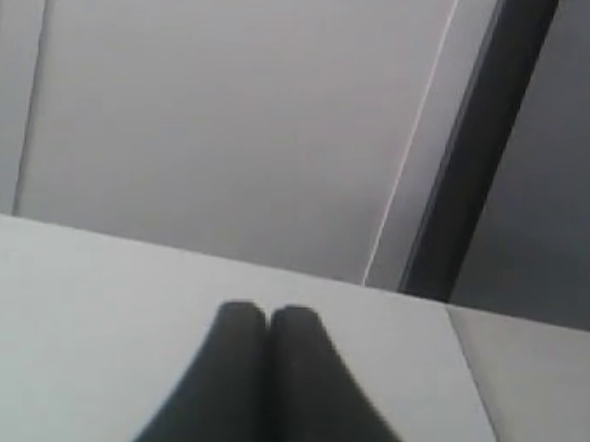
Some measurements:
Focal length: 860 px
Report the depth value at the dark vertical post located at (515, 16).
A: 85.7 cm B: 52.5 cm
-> A: 85.7 cm
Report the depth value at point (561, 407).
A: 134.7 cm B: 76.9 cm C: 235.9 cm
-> B: 76.9 cm
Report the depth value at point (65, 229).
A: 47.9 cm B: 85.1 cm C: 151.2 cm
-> B: 85.1 cm
